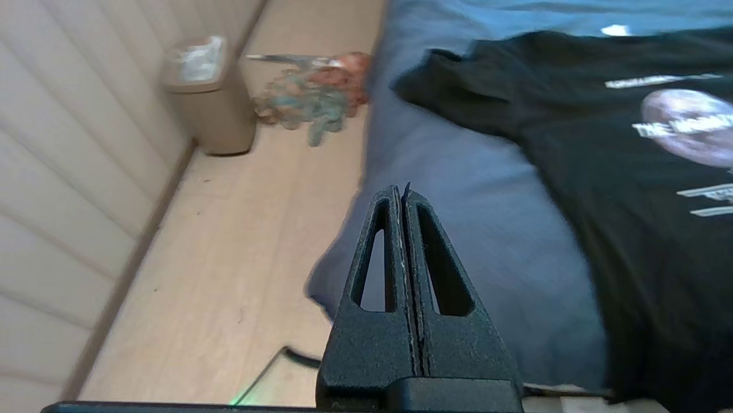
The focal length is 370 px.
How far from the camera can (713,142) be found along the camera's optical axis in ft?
1.457

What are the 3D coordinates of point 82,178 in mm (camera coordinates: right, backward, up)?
(-673, -871, 79)

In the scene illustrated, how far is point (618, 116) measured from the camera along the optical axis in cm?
46.5

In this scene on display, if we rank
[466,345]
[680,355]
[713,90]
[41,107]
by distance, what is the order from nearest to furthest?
[466,345]
[680,355]
[713,90]
[41,107]

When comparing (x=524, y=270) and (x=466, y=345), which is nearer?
(x=466, y=345)

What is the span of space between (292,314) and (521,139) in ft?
2.496

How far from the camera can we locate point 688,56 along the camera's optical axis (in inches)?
20.35

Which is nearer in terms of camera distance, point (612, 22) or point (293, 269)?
point (612, 22)

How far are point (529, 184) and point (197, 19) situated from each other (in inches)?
47.75

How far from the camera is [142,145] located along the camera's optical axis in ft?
3.419

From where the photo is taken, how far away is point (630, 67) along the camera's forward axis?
508mm

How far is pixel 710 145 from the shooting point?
0.441 m

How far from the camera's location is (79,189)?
86.5 centimetres

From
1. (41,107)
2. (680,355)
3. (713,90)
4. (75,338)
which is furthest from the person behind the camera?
(75,338)

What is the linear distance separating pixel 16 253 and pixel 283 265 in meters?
0.570

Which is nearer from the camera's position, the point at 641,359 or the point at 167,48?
the point at 641,359

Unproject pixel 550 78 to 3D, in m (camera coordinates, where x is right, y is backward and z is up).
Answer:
(0.244, -0.493, 0.177)

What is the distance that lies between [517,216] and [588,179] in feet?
0.301

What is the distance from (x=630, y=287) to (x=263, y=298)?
0.861 metres

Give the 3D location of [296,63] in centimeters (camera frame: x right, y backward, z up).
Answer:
(-27.5, -143.5, 57.2)

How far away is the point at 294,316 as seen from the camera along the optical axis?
99.6 cm

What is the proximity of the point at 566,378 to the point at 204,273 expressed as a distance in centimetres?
92.4

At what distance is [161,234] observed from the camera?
3.627 feet
